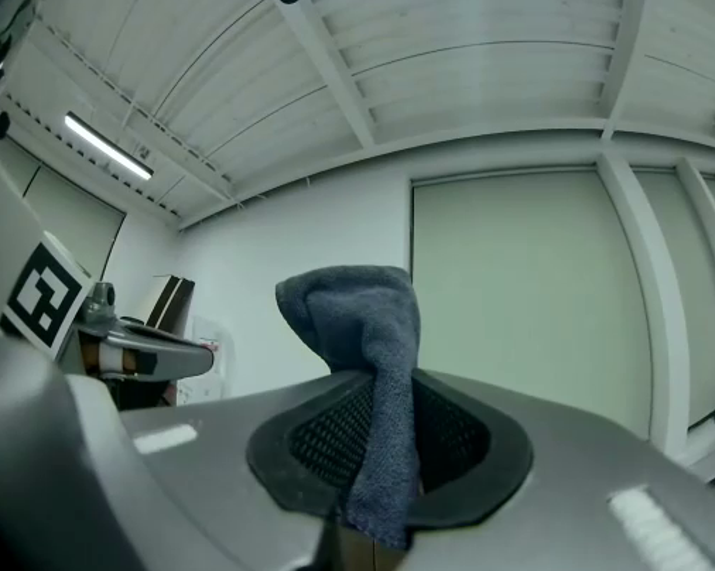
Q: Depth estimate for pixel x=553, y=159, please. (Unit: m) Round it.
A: Approx. 0.95 m
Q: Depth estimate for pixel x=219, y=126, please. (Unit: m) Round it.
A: Approx. 1.47 m
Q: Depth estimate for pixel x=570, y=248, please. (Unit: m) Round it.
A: Approx. 0.89 m
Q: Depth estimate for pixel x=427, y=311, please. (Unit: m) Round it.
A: Approx. 1.27 m
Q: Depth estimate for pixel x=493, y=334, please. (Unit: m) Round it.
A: Approx. 1.05 m
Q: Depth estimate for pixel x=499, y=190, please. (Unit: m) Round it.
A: Approx. 1.19 m
